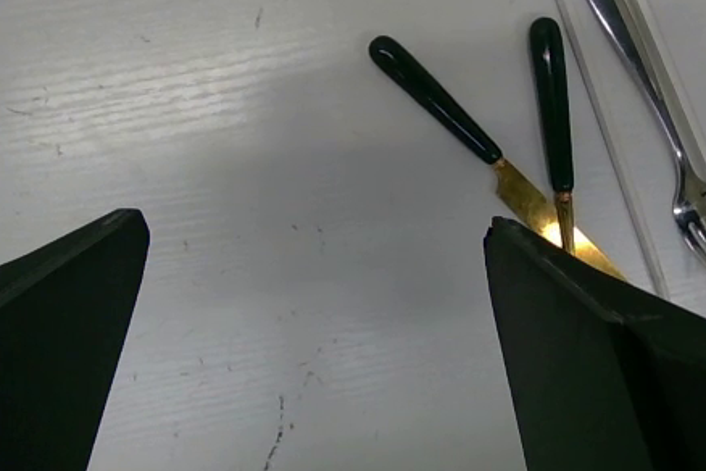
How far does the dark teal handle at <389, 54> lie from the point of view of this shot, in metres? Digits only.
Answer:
0.290
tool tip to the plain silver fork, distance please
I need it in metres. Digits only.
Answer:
0.255
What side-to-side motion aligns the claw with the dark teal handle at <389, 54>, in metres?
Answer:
right: 0.029
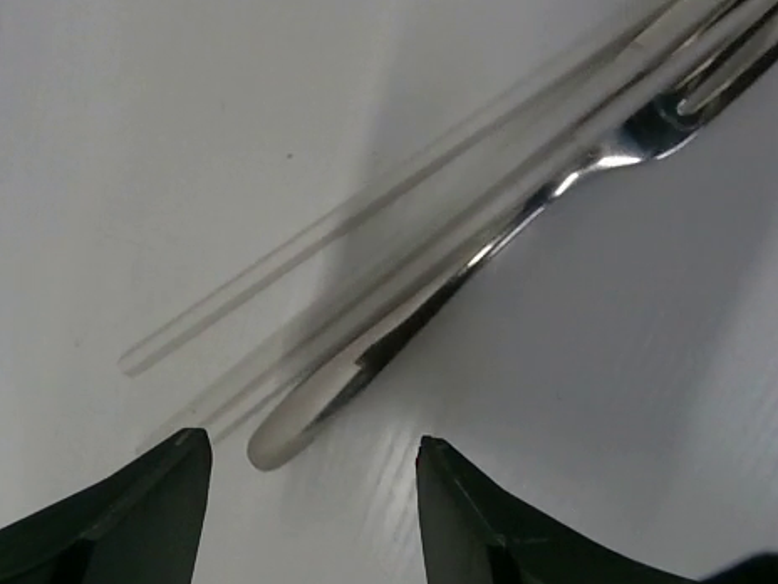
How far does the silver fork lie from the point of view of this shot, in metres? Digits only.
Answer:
0.147
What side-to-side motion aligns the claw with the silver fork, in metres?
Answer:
right: 0.098
